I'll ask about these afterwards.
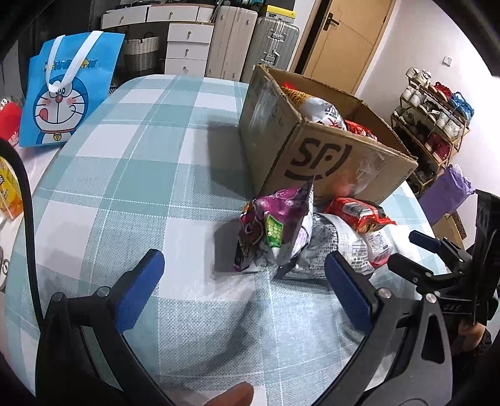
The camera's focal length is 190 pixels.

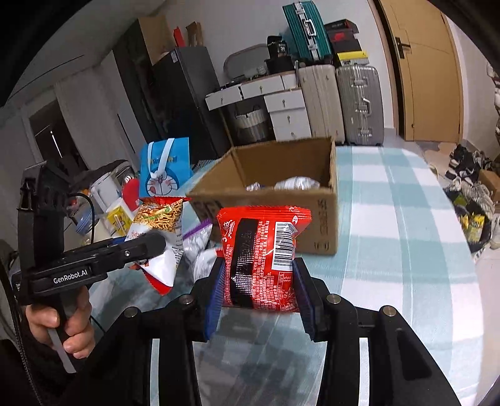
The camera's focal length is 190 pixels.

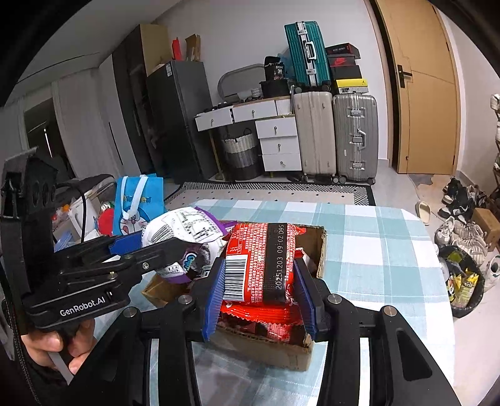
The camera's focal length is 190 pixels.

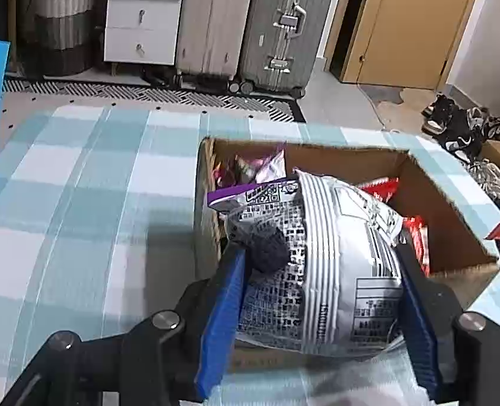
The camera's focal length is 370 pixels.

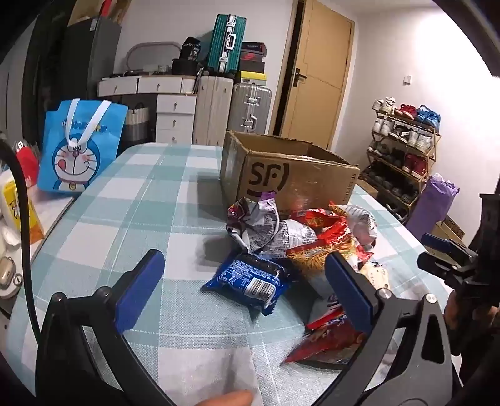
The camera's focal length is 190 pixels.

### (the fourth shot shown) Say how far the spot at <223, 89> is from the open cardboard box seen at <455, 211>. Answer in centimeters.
approx 197 cm

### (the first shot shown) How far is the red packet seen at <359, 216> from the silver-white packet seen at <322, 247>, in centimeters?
7 cm

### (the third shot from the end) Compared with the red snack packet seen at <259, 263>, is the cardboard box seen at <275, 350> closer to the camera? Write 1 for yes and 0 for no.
0

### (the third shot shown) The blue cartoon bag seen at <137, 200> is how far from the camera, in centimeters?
Depth: 57 cm.

